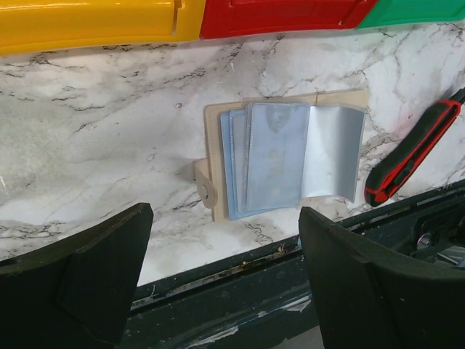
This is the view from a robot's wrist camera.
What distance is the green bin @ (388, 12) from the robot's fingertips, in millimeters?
about 193 millimeters
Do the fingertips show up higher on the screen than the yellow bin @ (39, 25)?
no
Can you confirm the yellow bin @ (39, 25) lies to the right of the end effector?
no
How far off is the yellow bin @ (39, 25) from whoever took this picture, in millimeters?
about 132 millimeters
